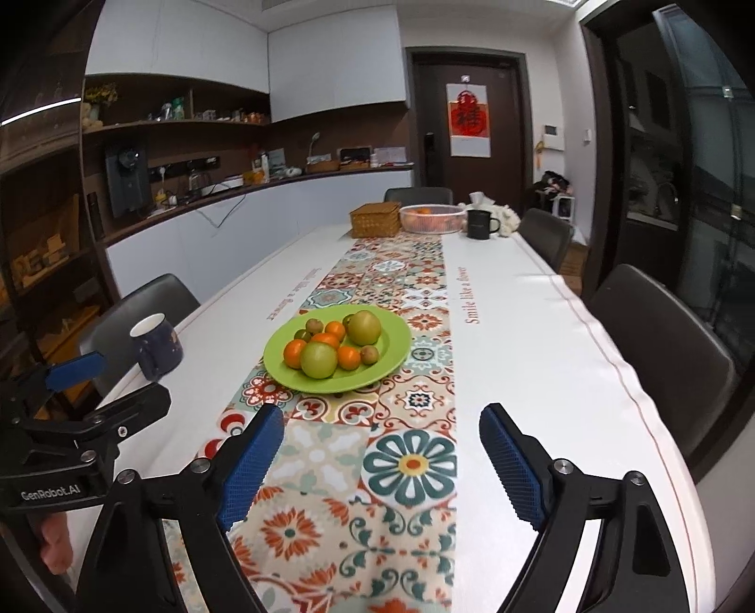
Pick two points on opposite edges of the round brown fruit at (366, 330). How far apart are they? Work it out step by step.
Actual size ≈ 4.9 cm
Edges: (350, 319), (378, 338)
Apparent size = sqrt((378 - 350)^2 + (338 - 319)^2) = 34 px
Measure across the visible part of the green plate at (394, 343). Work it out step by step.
Actual size ≈ 21.5 cm
Edges: (264, 364), (410, 333)
Apparent size = sqrt((410 - 264)^2 + (364 - 333)^2) = 149 px
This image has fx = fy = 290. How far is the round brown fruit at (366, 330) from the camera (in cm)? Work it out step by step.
Depth = focal length * actual size / apparent size = 290 * 4.9 / 34 = 41.8 cm
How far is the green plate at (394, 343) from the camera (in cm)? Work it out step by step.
Depth = focal length * actual size / apparent size = 290 * 21.5 / 149 = 41.8 cm
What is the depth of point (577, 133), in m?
1.39
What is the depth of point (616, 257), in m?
1.43
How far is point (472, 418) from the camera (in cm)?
30.2
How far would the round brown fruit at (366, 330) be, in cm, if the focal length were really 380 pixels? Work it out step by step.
Depth = focal length * actual size / apparent size = 380 * 4.9 / 34 = 54.8 cm
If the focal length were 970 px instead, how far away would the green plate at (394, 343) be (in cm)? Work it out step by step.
Depth = focal length * actual size / apparent size = 970 * 21.5 / 149 = 140.0 cm
